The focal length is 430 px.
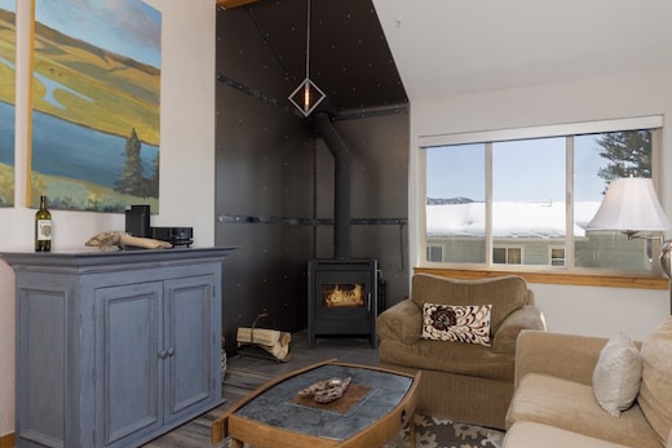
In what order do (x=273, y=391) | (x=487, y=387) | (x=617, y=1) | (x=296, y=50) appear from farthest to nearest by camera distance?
(x=296, y=50) > (x=617, y=1) > (x=487, y=387) > (x=273, y=391)

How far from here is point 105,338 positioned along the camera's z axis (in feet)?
6.88

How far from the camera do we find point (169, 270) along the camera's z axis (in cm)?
249

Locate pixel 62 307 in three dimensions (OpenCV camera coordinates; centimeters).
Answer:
(-132, 41, 204)

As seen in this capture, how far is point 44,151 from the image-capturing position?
2396mm

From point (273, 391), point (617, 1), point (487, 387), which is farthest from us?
point (617, 1)

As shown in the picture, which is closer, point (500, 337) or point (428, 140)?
point (500, 337)

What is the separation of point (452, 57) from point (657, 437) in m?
3.68

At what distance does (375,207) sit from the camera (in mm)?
5045

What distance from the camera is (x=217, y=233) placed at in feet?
12.6

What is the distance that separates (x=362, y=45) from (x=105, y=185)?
2934mm

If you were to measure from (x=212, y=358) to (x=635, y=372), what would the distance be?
231 centimetres

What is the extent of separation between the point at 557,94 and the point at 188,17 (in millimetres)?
3540

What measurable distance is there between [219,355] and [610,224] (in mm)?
2610

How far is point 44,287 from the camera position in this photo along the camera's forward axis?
2.10 meters

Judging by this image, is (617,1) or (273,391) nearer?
(273,391)

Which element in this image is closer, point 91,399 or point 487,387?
point 91,399

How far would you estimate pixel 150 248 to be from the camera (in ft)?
7.89

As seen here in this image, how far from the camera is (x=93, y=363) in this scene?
2038 millimetres

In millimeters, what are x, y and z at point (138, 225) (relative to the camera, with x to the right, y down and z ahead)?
(-1231, 9, 2649)

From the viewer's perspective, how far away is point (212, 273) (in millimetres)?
2836

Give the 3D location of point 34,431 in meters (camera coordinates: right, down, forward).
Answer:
(-1.53, 1.05, 2.13)

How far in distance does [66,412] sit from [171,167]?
6.16ft
